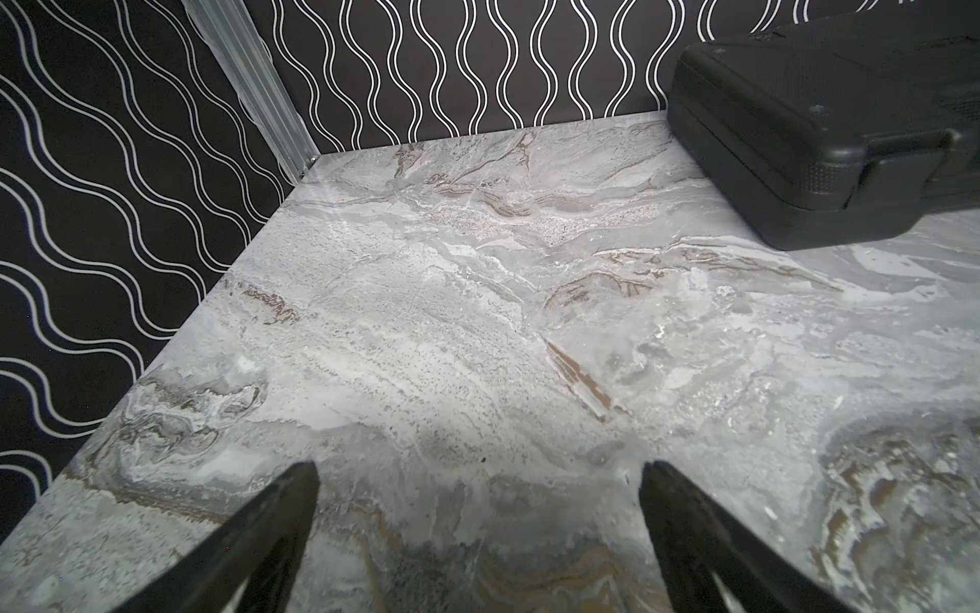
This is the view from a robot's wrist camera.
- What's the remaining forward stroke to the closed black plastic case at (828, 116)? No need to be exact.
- Estimated 138 mm.
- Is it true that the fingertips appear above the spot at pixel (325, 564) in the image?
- Yes.
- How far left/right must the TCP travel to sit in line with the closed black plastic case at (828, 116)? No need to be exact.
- It's 183 mm right.
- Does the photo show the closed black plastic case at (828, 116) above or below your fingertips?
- In the photo, the closed black plastic case at (828, 116) is above the fingertips.
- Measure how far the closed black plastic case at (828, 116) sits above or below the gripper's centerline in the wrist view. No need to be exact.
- A correction of 83 mm up.
